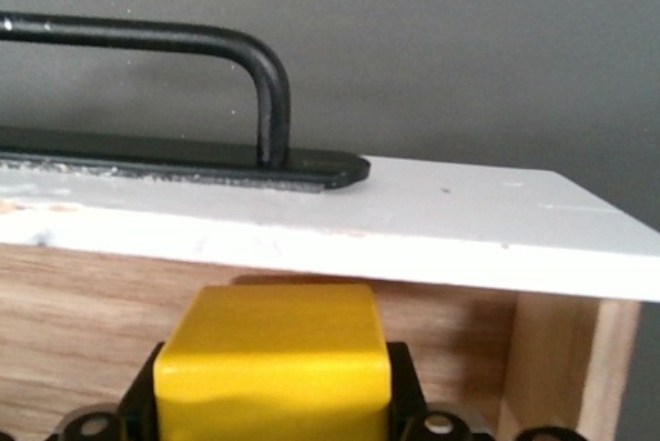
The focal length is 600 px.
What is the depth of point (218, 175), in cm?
13.8
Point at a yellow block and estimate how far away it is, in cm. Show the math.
Position in the image: (270, 375)
Opposite edges: (158, 411), (386, 411)
Apparent size = 386 - 158 = 228 px
True size ≈ 4.5 cm
Depth = focal length × true size / apparent size = 600 × 4.5 / 228 = 11.8 cm
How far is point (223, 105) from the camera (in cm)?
29.1
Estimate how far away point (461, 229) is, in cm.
11.9
